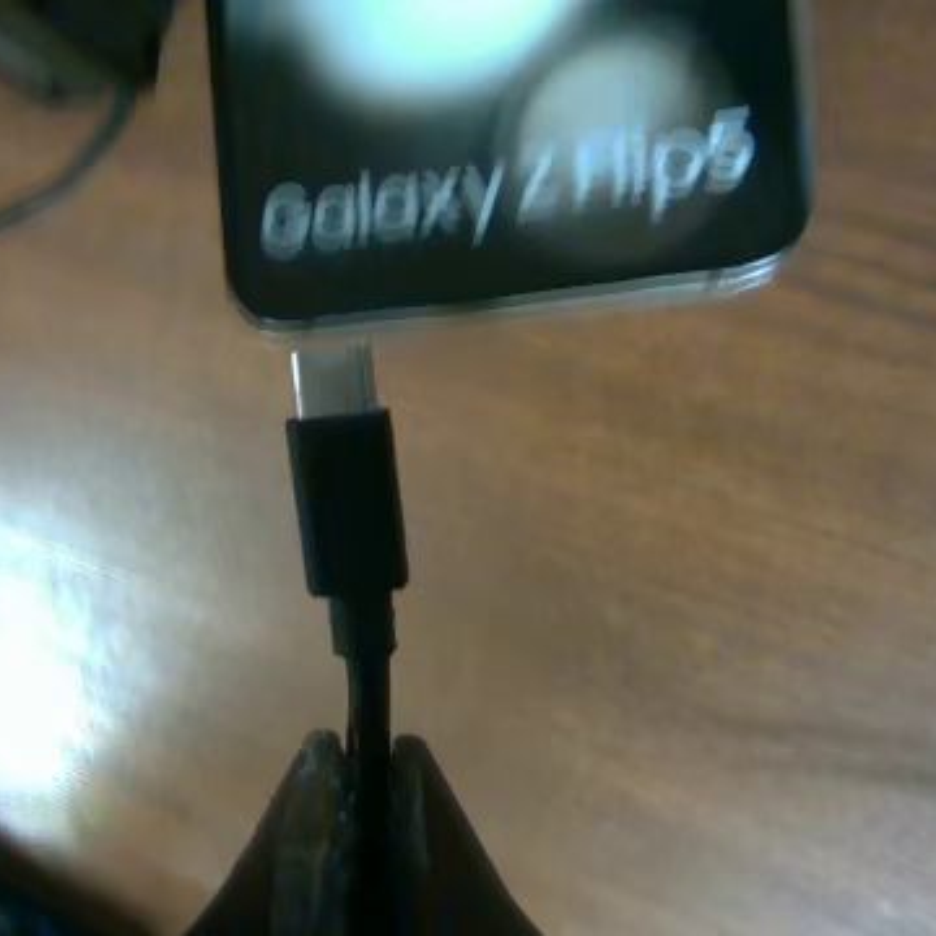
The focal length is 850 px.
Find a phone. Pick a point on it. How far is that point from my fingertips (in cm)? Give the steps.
Where the fingertips would meet: pixel (375, 775), depth ≈ 9.5 cm
Phone: pixel (503, 157), depth ≈ 10.0 cm
Forward = object depth - fingertip depth = 10.0 - 9.5 = 0.5 cm
Right of the fingertips ≈ 1.5 cm
Down from the fingertips ≈ -7.1 cm
Straight-line distance = √(forward² + right² + down²) = √(0.5² + 1.5² + (-7.1)²) = 7.3 cm
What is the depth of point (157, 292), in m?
0.342
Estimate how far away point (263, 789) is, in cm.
33.3
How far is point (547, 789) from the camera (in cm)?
29.6
